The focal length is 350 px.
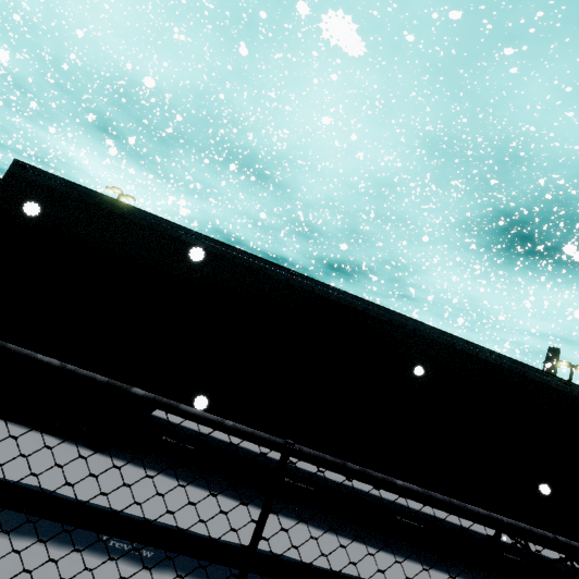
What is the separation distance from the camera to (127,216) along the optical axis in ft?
19.3

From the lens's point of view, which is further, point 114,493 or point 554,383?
point 554,383

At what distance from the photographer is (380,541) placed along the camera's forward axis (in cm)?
597

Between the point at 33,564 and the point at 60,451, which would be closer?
the point at 33,564

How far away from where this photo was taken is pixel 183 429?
788 cm

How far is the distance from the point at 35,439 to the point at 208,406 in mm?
2358

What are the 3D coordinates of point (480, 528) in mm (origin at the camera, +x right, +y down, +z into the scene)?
(4865, 6043, 8870)

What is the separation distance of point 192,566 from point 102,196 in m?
5.55

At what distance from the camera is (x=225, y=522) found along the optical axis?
4.76 m

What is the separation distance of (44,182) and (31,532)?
4.94 metres

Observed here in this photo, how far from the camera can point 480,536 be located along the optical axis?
8.26 m

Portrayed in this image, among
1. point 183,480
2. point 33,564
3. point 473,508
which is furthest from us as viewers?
point 183,480

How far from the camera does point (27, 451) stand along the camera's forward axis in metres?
4.73

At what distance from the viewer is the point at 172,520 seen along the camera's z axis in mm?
4368

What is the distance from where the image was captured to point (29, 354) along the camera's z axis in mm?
1527

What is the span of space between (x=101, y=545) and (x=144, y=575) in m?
0.63

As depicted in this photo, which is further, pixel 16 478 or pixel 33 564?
pixel 16 478

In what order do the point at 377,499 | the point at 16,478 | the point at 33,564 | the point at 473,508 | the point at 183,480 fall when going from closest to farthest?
the point at 473,508
the point at 33,564
the point at 16,478
the point at 183,480
the point at 377,499

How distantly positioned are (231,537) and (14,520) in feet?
8.07

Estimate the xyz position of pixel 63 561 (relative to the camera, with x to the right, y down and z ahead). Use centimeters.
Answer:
(-237, 285, 386)

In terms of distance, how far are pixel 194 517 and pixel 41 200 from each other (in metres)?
5.33

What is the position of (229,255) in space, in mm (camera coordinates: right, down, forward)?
(-1022, -599, 5989)

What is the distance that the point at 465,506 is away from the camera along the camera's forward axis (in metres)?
1.72
